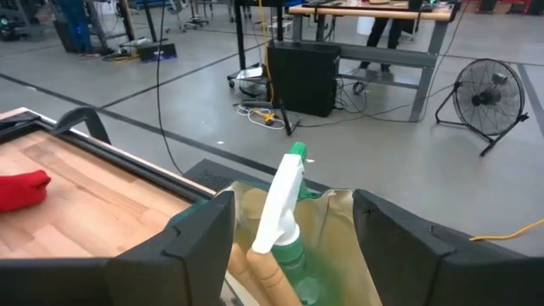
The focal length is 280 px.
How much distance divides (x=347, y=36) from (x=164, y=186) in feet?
14.459

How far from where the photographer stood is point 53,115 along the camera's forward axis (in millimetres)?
2766

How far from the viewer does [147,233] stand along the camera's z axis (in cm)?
37.4

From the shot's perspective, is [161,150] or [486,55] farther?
[486,55]

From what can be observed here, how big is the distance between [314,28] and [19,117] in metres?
3.024

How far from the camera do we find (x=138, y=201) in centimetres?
42.6

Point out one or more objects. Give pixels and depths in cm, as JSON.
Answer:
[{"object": "wooden handle", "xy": [269, 272], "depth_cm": 17.6}]

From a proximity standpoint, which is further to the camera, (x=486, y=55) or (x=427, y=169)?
(x=486, y=55)

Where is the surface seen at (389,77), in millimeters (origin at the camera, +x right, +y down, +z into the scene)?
(1140, -739, 2600)

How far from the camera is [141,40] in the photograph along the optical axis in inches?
184.92

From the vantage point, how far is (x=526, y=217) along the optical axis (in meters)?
1.485

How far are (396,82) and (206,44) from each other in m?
3.606

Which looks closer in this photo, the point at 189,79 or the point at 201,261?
the point at 201,261

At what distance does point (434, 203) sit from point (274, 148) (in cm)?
112.9

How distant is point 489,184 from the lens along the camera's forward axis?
67.12 inches

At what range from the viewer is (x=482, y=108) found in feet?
6.619

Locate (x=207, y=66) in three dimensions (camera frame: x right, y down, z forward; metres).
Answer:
(-0.876, -1.250, 3.863)

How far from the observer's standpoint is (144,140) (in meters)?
2.303
